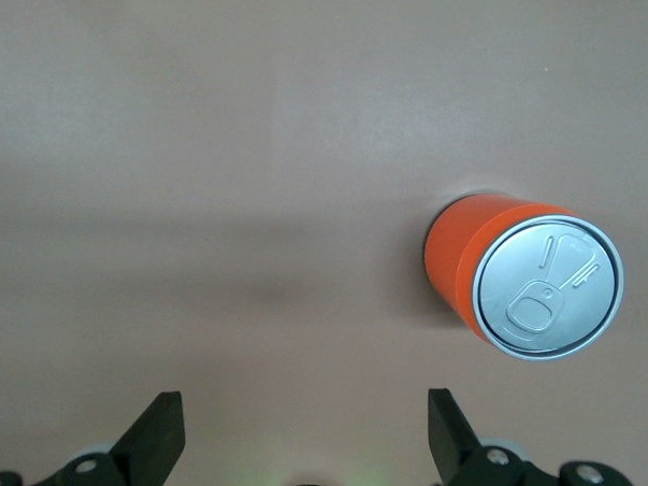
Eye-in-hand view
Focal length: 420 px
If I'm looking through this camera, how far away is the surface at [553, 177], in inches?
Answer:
Approximately 24.1in.
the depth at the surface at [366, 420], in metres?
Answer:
Approximately 0.696m.
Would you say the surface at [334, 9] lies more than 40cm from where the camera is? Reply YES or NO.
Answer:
YES.
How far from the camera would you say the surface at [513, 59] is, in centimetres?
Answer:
Approximately 58.3cm.
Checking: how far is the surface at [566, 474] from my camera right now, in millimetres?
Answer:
Approximately 97mm.
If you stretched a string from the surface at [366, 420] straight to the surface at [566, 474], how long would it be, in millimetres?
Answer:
Approximately 646mm.
